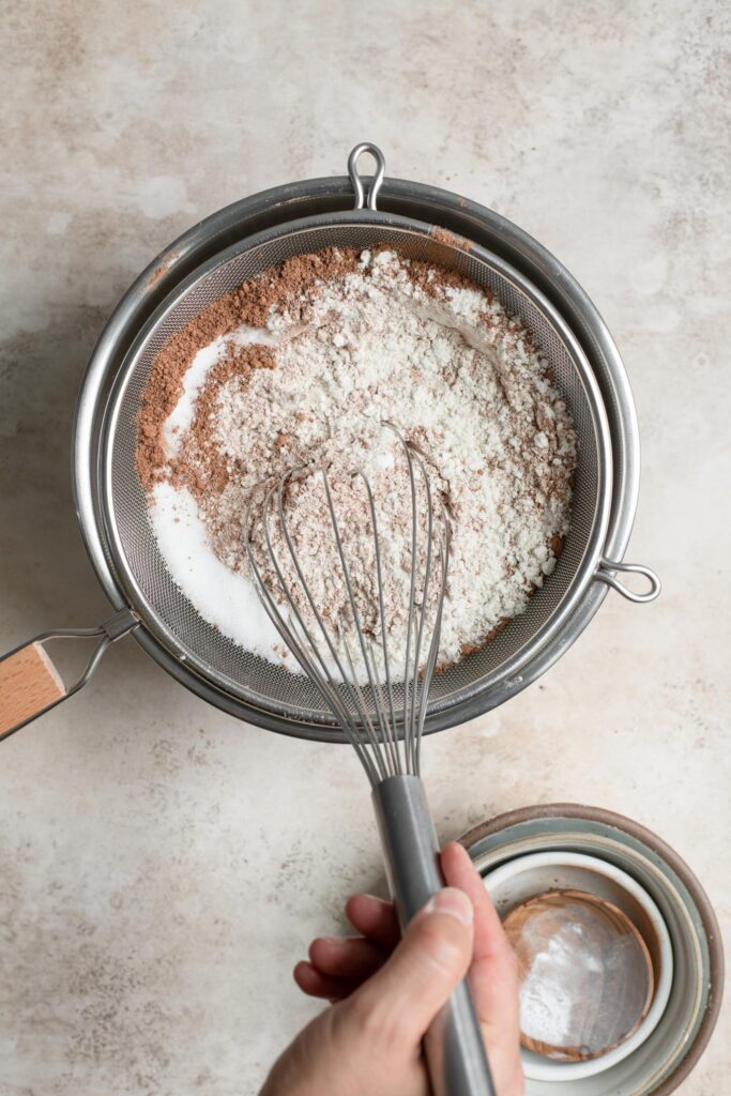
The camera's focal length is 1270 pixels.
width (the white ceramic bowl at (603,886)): 88 millimetres
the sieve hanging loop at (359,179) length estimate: 25 millimetres
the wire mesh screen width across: 193 millimetres
